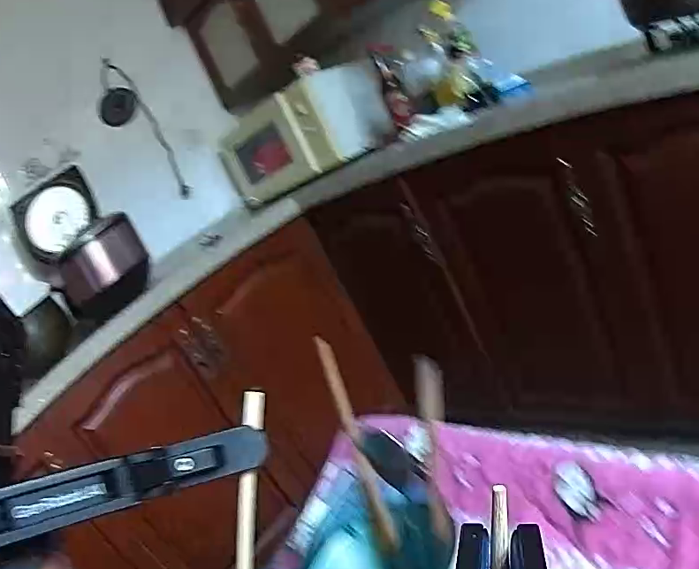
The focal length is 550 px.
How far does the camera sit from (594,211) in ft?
2.960

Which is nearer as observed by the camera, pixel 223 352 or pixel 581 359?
pixel 581 359

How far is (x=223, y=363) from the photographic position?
1.311 m

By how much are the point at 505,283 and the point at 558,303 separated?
12.6 centimetres

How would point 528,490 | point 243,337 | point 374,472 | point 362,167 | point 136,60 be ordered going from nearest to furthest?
point 374,472 < point 528,490 < point 362,167 < point 243,337 < point 136,60

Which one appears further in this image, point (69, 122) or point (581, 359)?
point (69, 122)

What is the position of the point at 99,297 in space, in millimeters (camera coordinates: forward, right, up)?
(1255, -623, -2)

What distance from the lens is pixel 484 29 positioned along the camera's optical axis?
1.446 metres

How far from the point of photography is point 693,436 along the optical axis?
3.167 ft

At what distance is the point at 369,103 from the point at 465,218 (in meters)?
0.727

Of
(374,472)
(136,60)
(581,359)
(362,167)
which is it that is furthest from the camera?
(136,60)

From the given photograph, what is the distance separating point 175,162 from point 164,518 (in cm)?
119.7

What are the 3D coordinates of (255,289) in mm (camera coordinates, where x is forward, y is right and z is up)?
(1388, -240, -7)

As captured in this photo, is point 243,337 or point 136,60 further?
point 136,60

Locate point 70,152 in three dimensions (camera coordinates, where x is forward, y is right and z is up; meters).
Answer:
(1.626, -0.948, 0.476)

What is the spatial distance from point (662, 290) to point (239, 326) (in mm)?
968

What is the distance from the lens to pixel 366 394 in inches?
61.69

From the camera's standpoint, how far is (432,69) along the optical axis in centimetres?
135.7

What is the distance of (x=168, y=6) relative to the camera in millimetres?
1811

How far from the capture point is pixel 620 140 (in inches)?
31.44

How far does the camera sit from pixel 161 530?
115.9 cm

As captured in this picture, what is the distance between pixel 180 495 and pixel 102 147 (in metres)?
1.170

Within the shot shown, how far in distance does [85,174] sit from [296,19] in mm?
814
